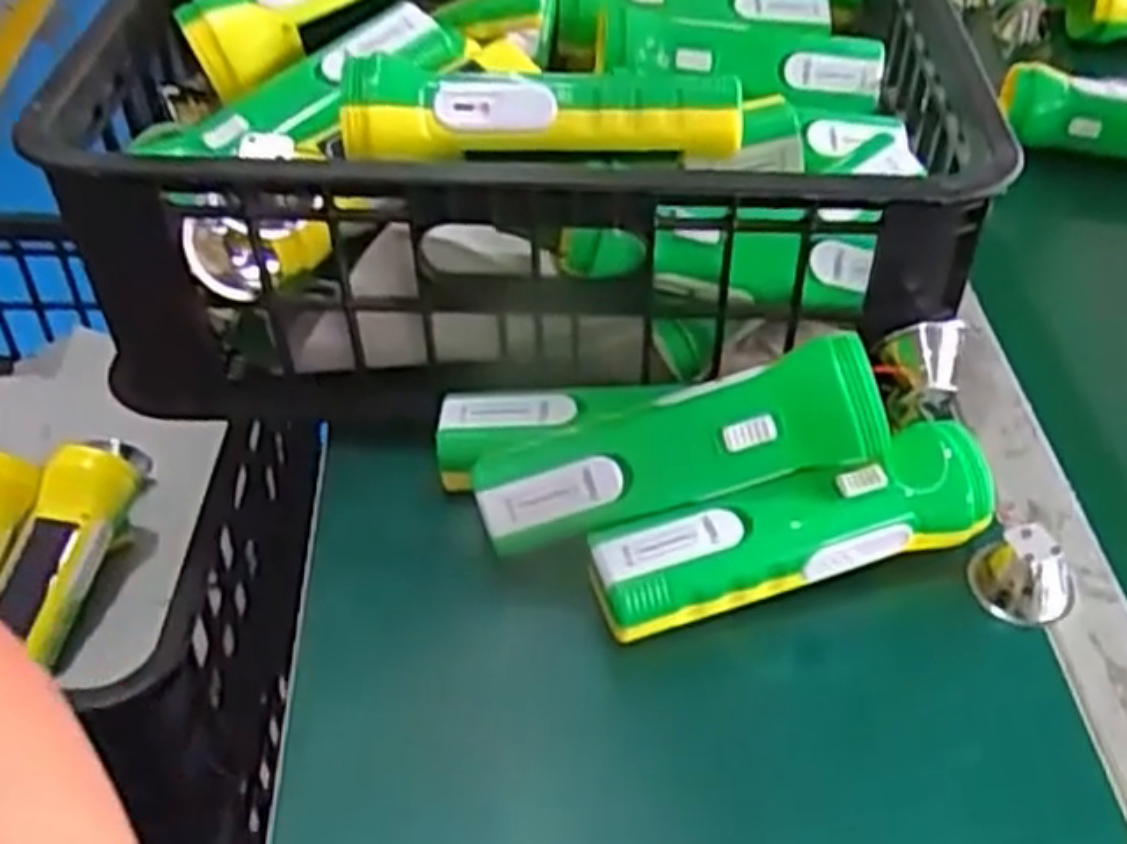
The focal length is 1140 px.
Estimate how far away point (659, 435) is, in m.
0.433
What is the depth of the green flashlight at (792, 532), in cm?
46.3
